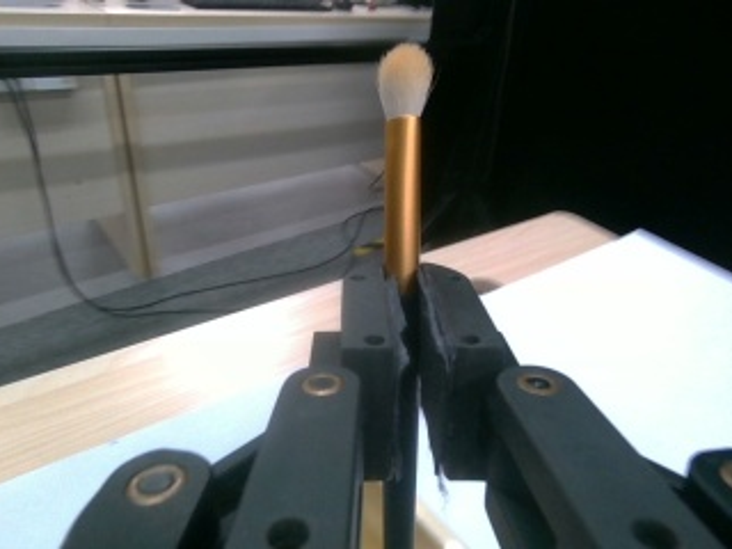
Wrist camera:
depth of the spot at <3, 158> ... 106.7 centimeters.
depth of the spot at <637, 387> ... 38.1 centimeters.
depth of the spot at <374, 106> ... 170.6 centimeters.
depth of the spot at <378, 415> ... 7.8 centimeters.
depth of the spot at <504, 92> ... 138.2 centimeters.
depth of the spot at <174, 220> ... 153.1 centimeters.
